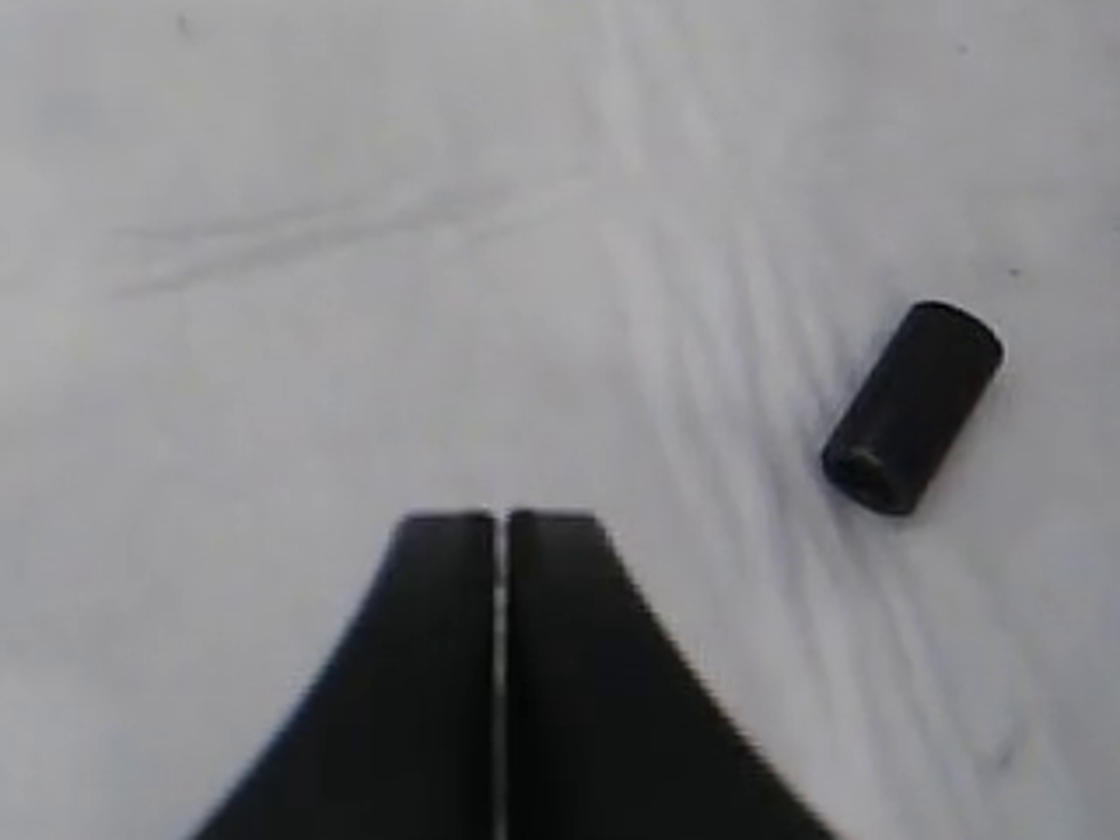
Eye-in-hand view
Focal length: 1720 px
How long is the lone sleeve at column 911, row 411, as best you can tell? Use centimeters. It's about 3.7 cm long.
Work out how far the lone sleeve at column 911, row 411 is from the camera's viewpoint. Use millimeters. It's about 285 mm away.
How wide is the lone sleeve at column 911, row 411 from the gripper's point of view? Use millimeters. I'd estimate 17 mm.
